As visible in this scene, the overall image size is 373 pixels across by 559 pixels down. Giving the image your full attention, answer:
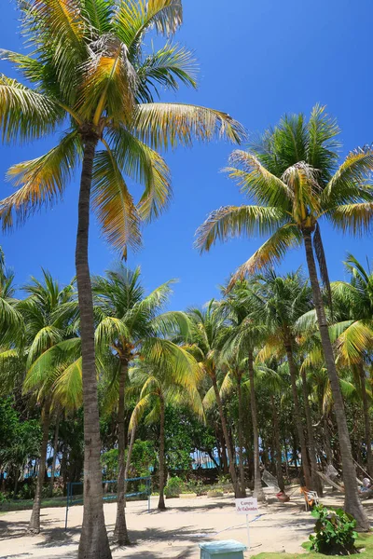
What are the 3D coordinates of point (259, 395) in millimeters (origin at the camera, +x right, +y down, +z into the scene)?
(5226, 8288, 32719)

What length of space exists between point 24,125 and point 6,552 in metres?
10.8

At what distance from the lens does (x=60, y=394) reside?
13586 millimetres

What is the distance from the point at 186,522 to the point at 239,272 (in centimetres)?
1001

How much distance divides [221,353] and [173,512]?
7.49m

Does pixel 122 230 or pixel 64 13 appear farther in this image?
pixel 122 230

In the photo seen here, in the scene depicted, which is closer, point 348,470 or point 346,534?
point 346,534

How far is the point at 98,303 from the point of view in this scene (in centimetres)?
1329

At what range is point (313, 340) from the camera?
63.5 feet

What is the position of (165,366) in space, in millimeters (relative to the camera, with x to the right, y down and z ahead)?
(-603, 2504, 13164)

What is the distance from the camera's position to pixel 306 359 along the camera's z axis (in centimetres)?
2203

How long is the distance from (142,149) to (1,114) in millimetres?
2861

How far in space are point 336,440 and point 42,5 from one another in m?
32.9

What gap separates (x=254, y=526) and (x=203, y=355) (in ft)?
34.2

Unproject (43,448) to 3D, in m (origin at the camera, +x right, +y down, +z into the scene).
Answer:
(-4.93, 5.83, 15.78)

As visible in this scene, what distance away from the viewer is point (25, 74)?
9.20m

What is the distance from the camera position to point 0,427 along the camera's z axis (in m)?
19.0

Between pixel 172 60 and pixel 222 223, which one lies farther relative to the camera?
pixel 222 223

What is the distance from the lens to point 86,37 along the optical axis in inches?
323

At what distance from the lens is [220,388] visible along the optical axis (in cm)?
2762

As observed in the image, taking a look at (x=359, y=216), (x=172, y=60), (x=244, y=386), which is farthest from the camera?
(x=244, y=386)

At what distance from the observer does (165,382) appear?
14.2 metres

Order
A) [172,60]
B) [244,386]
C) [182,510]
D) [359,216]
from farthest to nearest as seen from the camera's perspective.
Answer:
[244,386] > [182,510] > [359,216] > [172,60]
